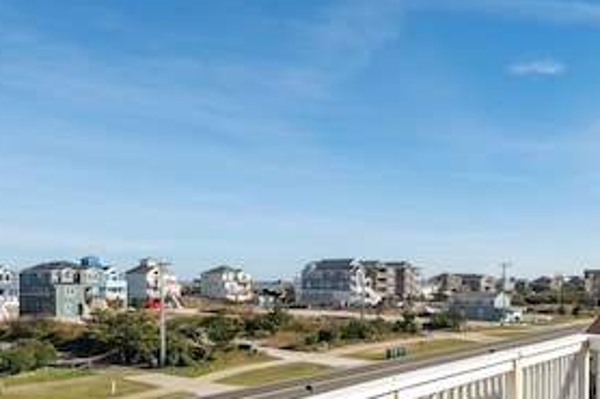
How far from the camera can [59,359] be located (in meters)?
26.6

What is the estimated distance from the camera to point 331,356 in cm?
2877

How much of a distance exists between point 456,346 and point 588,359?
2613cm

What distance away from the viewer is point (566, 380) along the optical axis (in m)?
4.34

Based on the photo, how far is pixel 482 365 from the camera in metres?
3.23

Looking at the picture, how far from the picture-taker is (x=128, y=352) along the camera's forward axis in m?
27.9

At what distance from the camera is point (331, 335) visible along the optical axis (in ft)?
107

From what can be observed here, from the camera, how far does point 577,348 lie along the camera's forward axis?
172 inches

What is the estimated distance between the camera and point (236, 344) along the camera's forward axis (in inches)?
1203

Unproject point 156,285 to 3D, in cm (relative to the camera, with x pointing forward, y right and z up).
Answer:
(4797, -1156, -759)

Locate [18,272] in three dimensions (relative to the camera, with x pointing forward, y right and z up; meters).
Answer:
(42.59, -19.59, -5.69)

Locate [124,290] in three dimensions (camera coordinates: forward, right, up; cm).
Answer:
(5163, -1521, -853)

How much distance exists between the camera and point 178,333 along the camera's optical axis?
29.6 meters
